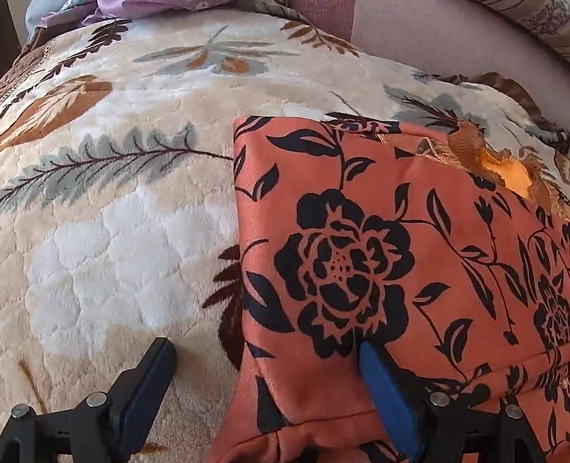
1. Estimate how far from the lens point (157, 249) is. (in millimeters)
Approx. 133 millimeters
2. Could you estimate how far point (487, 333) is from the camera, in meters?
Approx. 0.114 meters
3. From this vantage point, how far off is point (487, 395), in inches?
Approx. 3.7 inches
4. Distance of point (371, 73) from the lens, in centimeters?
Approx. 29.3 centimeters
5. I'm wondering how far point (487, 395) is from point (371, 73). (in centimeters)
Approx. 32.9 centimeters
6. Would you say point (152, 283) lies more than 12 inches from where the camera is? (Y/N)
N
